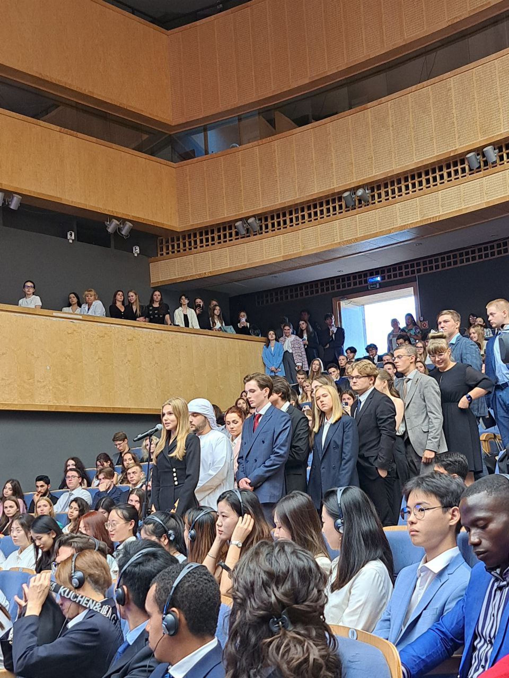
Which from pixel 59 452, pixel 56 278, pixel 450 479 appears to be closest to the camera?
pixel 450 479

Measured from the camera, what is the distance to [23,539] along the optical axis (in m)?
5.25

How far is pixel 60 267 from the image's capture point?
12.0 m

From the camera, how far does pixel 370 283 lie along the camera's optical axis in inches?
515

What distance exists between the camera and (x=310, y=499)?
311cm

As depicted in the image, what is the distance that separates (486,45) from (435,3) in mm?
965

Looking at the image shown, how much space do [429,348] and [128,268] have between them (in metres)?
8.71

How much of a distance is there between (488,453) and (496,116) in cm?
527

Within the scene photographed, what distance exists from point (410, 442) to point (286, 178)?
7440 mm

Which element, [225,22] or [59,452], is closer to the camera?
[59,452]

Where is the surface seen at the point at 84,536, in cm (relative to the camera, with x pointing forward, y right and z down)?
(339, -77, 89)

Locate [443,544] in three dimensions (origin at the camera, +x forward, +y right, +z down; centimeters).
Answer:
(247, 62, 68)

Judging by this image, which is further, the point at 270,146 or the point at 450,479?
the point at 270,146

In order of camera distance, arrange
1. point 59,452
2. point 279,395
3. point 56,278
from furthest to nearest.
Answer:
point 56,278 > point 59,452 > point 279,395

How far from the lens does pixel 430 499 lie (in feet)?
8.27

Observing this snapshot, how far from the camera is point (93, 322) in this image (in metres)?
10.5

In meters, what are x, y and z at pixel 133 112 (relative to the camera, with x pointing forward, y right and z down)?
(12.26, -1.97, -3.69)

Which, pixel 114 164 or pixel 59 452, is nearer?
pixel 59 452

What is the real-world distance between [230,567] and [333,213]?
8.95 m

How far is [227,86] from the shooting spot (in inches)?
487

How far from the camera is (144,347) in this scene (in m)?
11.1

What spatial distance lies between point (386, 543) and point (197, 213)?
399 inches

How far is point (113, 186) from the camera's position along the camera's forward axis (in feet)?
38.7
